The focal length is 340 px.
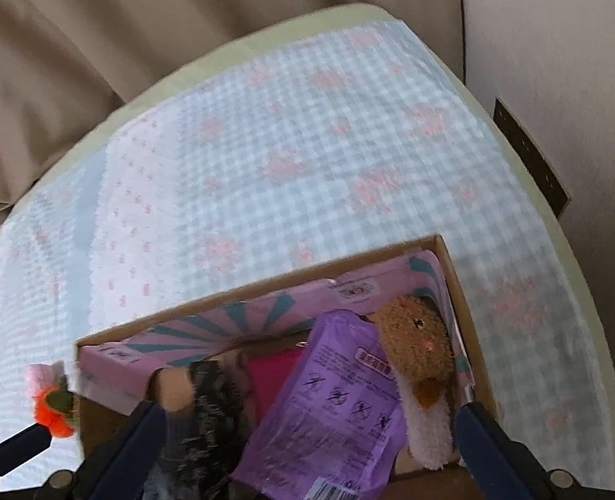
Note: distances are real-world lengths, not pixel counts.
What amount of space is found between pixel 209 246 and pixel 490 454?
1.094 ft

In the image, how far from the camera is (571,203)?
0.428 meters

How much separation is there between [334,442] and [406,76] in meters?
0.404

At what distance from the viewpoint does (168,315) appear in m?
0.227

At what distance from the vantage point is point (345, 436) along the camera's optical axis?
0.694 feet

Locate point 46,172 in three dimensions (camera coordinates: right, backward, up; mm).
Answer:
(-650, -660, 226)

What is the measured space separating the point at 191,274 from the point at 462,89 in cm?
38.5

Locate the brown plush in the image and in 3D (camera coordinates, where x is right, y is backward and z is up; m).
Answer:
(419, 341), at (0.073, -0.207, -0.058)

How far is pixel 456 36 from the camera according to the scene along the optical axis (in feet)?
1.783

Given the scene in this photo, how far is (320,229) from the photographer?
32.1 centimetres

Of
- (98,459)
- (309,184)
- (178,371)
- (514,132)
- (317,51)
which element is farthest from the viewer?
(514,132)

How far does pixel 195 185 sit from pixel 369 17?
40.9 cm

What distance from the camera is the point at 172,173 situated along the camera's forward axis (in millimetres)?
435

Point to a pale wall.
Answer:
(612,98)

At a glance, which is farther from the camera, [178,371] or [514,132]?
[514,132]

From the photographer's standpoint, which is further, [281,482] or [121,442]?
[281,482]

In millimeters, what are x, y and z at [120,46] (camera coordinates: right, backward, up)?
(-379, -536, 441)

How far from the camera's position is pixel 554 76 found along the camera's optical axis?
0.347 metres

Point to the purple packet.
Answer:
(336, 418)

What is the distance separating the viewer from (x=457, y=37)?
54.5 centimetres
